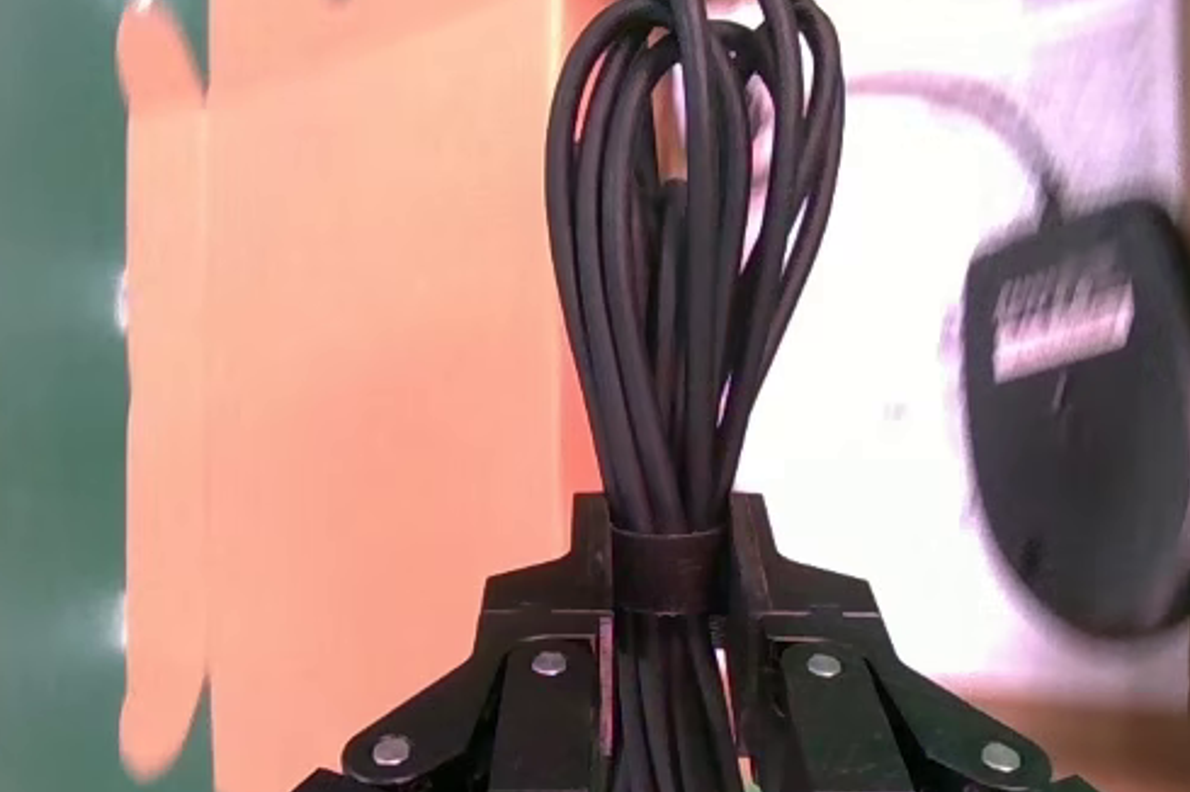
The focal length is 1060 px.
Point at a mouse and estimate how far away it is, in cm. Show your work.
Location: (1106, 411)
Opposite edges: (1094, 206), (1123, 643)
Size in the image = √((1123 − 1094)² + (643 − 206)²) = 438 px
Actual size ≈ 10.0 cm
Distance from the camera = focal length × actual size ÷ size in the image = 1060 × 10.0 ÷ 438 = 24.2 cm
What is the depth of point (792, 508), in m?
0.301
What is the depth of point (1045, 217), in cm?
25.6
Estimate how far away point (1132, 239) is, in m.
0.238
